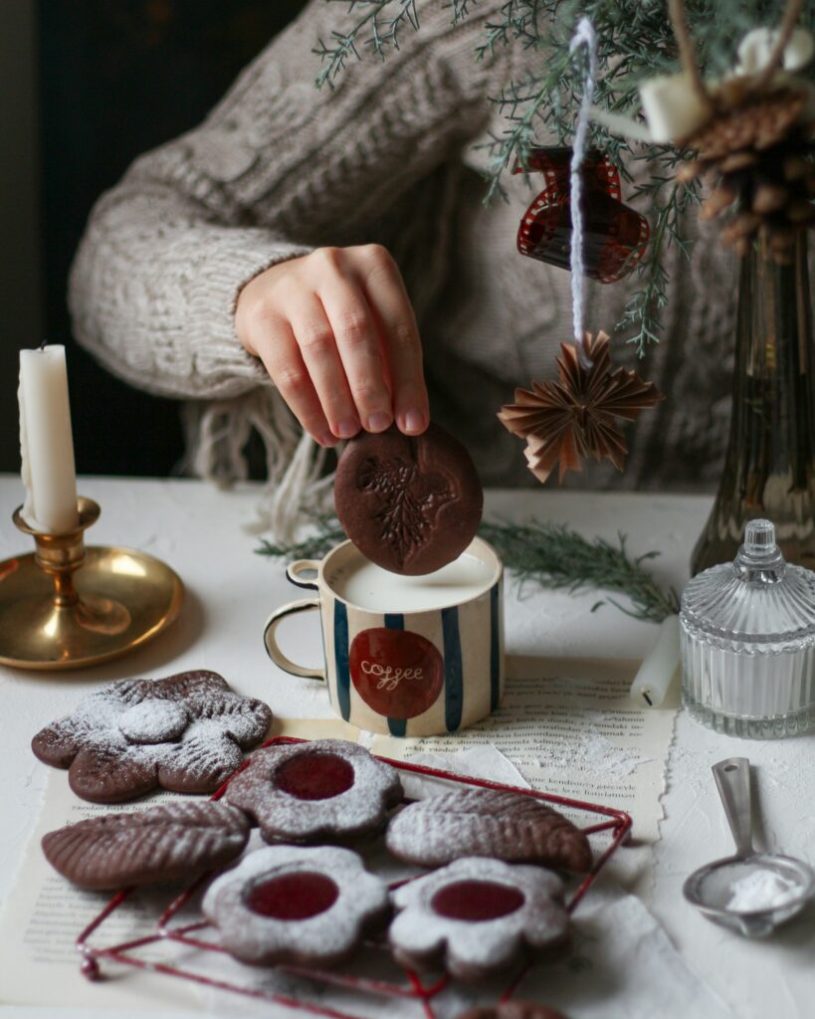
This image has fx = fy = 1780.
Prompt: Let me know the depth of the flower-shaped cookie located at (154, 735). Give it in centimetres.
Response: 83.1 centimetres

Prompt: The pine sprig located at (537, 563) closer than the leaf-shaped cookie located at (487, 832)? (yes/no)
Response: No

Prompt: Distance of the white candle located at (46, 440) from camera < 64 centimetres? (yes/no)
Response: No

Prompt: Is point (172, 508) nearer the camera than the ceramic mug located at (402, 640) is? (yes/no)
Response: No

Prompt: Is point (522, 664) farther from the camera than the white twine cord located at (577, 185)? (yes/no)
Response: Yes

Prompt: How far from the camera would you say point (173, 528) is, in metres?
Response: 1.077 metres

